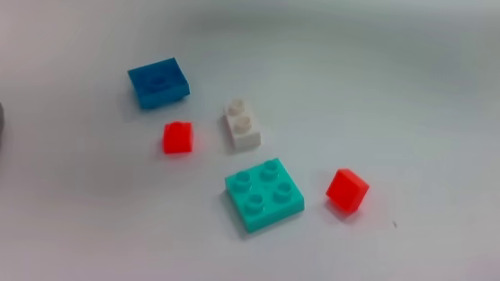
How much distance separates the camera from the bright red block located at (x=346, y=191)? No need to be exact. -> ~277 millimetres
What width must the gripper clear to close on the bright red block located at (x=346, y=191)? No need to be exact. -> ~17 millimetres
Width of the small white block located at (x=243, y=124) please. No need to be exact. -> ~16 millimetres
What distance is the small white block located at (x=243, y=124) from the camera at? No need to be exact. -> ~317 millimetres
